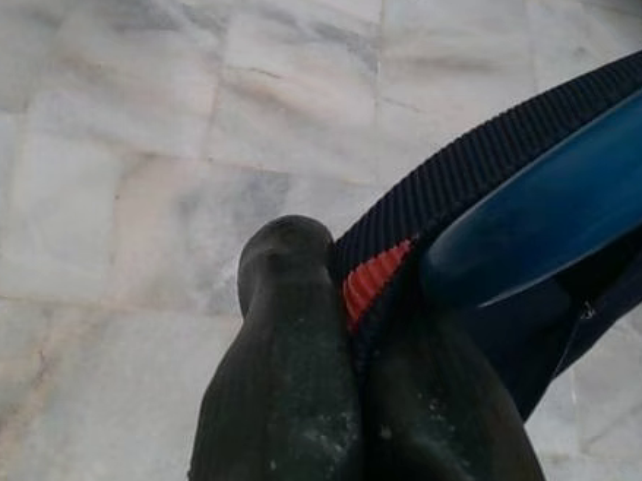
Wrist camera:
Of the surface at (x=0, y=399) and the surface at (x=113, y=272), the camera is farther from the surface at (x=113, y=272).
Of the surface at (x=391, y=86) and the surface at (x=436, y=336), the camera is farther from the surface at (x=391, y=86).
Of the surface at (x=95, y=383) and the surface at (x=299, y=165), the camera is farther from the surface at (x=299, y=165).
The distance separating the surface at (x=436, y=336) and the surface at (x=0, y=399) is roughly 71.1 cm.
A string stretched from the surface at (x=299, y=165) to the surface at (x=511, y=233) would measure 83.9 cm.
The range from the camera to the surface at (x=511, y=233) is 6.4 cm.
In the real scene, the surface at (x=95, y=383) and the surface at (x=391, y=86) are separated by 67.1 cm, point to point.
